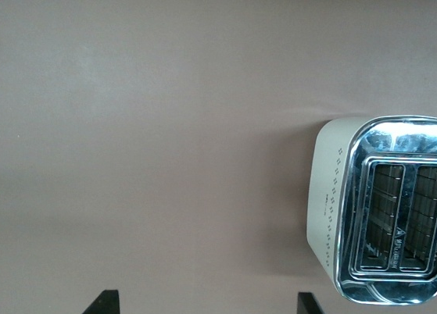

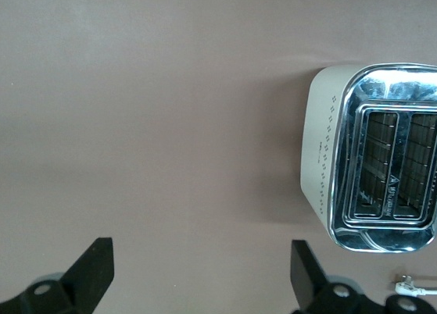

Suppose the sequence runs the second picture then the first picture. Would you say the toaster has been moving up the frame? no
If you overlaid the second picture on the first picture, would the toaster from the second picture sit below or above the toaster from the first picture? above
